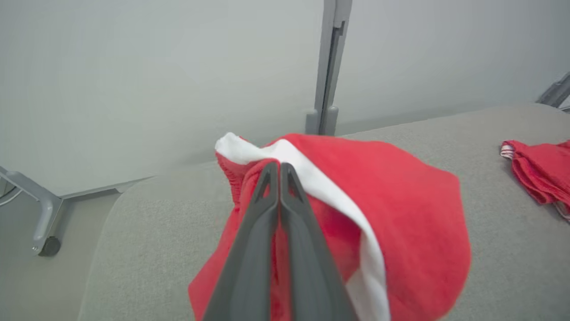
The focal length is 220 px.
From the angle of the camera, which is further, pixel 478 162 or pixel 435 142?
pixel 435 142

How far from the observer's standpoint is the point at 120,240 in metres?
0.368

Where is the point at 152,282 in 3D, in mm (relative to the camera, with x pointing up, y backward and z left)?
(-188, -311, 192)

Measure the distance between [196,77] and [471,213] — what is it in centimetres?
64.3

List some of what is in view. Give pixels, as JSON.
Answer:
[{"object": "white band", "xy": [321, 187]}]

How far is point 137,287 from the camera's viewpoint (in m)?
0.309

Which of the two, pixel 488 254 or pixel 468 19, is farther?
pixel 468 19

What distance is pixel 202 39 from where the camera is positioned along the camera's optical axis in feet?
1.630

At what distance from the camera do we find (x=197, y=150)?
757mm

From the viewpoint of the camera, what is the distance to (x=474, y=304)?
10.46 inches

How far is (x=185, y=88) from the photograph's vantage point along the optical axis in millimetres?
578

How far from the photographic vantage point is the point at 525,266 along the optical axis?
0.942ft

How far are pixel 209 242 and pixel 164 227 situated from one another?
9.1cm

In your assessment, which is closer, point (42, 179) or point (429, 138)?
point (429, 138)

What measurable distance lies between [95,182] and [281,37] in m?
0.821

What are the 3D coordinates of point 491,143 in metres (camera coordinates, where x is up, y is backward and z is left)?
(0.022, -0.442, -0.434)

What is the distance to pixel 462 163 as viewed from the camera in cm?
40.8

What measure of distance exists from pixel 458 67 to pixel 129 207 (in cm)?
100.5
